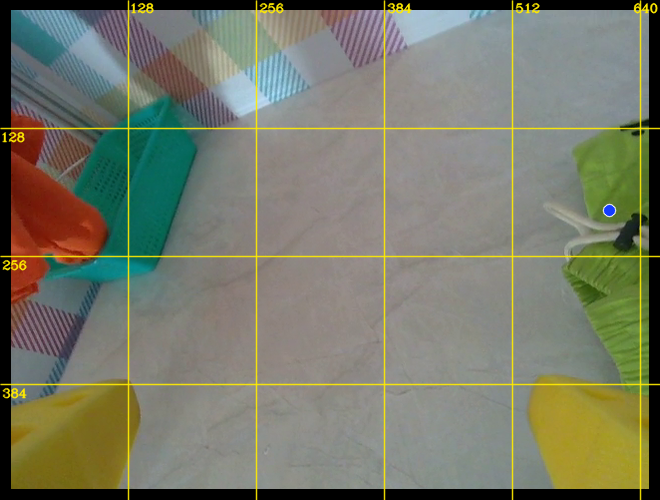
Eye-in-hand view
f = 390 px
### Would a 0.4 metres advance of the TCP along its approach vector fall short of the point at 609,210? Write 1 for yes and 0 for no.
0

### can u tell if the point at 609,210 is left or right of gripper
right

